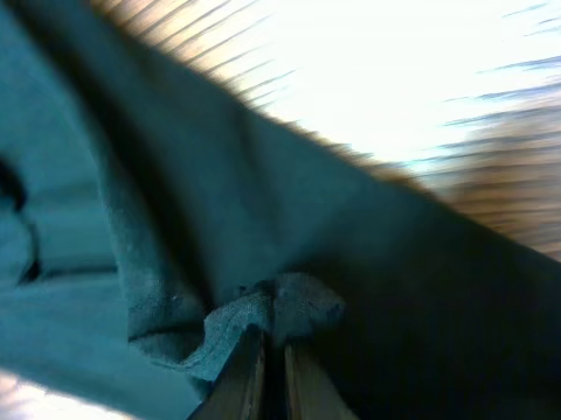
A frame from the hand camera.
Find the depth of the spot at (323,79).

About 6.7 inches

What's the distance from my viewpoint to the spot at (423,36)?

About 5.9 inches

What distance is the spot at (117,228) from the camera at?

About 8.4 inches

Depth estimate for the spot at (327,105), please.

About 6.8 inches

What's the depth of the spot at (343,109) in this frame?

About 6.7 inches

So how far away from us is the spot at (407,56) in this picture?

About 6.1 inches

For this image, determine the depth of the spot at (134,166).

About 8.5 inches

